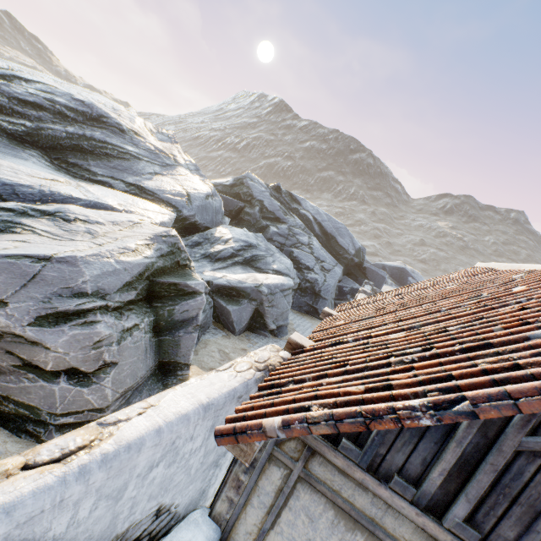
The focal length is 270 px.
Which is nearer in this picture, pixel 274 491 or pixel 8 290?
pixel 274 491

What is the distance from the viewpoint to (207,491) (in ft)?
12.7

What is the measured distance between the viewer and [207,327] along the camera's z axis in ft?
33.7

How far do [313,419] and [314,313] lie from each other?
1567 cm

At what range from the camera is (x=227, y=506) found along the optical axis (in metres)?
3.48

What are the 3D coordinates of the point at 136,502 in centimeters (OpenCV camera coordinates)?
(-121, 209, 244)

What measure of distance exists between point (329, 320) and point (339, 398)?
14.4 ft

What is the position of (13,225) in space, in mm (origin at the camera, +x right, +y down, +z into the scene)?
(-5302, -935, 5590)

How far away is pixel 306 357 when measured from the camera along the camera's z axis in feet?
12.6

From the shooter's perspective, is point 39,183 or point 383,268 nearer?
point 39,183

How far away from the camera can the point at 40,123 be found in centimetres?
1089

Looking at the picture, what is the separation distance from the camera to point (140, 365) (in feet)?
18.3

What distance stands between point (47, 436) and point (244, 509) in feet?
11.5

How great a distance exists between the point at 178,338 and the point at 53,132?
10.8 m

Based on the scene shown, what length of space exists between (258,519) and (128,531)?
5.01 ft

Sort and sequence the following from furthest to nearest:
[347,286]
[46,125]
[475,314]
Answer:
[347,286] > [46,125] > [475,314]

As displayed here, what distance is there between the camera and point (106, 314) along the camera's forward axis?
465 centimetres

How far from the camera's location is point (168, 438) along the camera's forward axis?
2379 mm

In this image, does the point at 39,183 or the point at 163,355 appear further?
the point at 39,183

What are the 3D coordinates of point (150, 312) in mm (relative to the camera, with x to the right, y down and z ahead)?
(-2686, 940, 6074)

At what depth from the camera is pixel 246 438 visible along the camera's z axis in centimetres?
229

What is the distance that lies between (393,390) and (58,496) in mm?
2338

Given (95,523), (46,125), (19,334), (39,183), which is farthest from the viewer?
(46,125)
